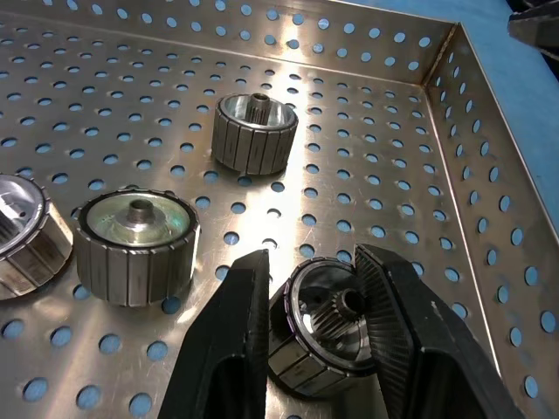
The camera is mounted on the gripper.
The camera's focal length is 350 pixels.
Is the surface at (170, 21) nearer to the camera than the surface at (134, 181), or the other way round?
1: the surface at (170, 21)
2: the surface at (134, 181)
2
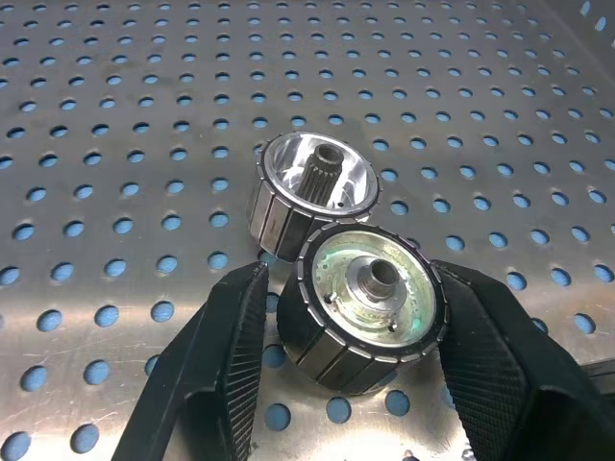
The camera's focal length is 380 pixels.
Is the surface at (169, 84) nearer to the camera than the surface at (324, 282), or the other way round?
1: the surface at (324, 282)
2: the surface at (169, 84)
1
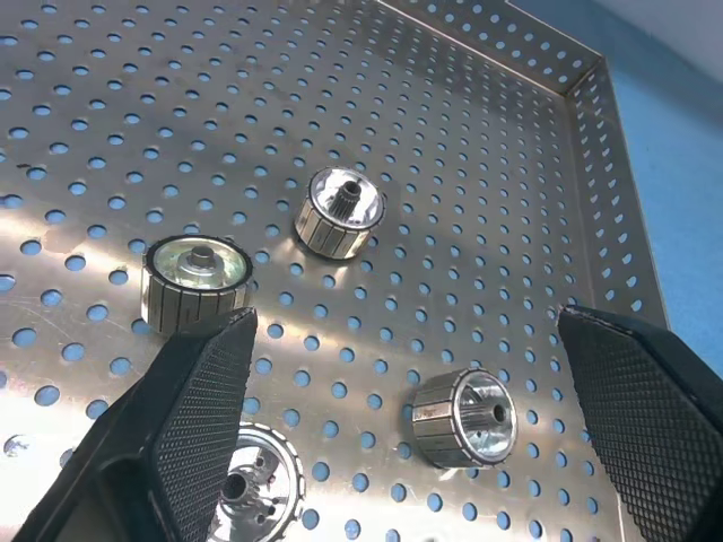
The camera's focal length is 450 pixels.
Is the surface at (600, 335) nearer to the camera than the surface at (367, 203), or the other way round?
1: the surface at (367, 203)
2: the surface at (600, 335)
2
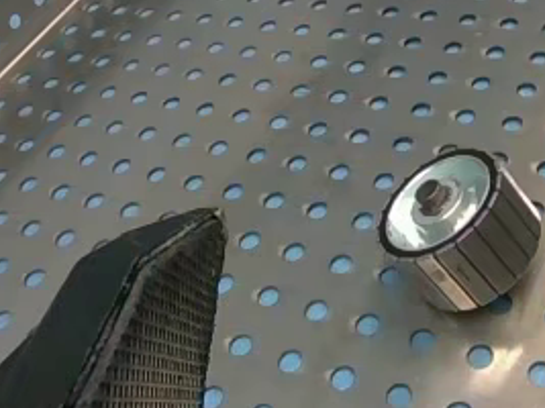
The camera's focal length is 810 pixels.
Is the surface at (505, 221) nearer to the camera than the surface at (111, 205), or the other way round?
1: the surface at (505, 221)
2: the surface at (111, 205)
1
